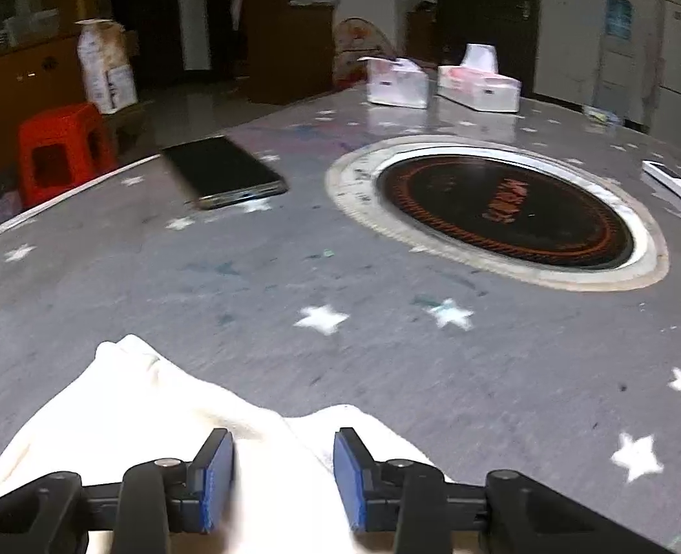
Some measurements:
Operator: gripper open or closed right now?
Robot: Open, jaws apart
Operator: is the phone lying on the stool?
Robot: No, on the table
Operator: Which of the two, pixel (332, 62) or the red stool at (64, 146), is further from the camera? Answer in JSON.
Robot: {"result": "pixel (332, 62)"}
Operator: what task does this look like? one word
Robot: Folding
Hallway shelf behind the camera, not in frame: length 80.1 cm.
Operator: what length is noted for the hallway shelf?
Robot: The hallway shelf is noted as 80.1 cm long.
